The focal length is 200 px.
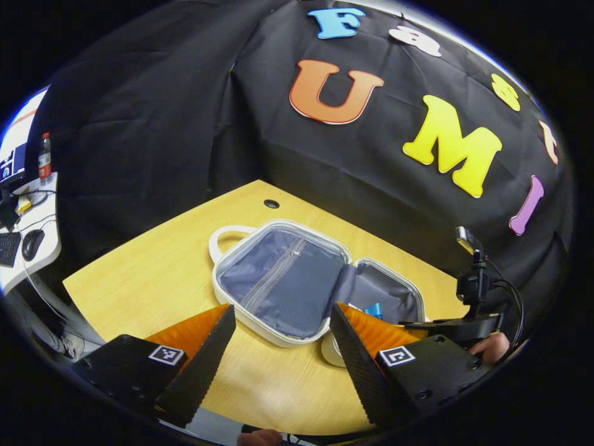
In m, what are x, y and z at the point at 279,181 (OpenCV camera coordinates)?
(-0.064, -0.176, 0.713)

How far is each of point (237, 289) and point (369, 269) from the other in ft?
1.007

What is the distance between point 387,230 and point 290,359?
575 millimetres

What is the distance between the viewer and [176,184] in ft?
2.159

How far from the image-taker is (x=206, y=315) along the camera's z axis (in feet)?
0.357

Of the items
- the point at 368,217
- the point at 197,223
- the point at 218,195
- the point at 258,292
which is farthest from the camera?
the point at 218,195

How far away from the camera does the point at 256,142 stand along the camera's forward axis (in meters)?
0.657

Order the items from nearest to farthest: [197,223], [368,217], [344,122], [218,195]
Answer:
[197,223] → [344,122] → [368,217] → [218,195]

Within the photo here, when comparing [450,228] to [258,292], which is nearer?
[258,292]

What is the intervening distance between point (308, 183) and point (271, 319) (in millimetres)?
541

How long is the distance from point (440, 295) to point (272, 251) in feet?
1.864

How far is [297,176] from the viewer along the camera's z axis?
26.67 inches

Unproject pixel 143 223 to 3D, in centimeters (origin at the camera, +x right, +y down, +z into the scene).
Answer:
(-64.3, -0.1, 64.2)

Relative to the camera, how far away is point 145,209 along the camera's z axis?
0.619 meters

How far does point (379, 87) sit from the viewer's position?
1.458 ft

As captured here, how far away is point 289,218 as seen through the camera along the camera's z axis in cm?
56.9

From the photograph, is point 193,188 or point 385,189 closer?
point 385,189

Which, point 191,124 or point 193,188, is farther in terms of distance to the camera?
point 193,188

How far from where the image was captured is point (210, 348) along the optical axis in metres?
0.078

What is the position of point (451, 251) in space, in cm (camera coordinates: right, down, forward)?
(60.6, 12.4, 58.7)

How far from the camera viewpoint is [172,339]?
7.3 centimetres

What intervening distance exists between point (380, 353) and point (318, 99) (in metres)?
0.707

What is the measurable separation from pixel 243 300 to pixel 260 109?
674mm
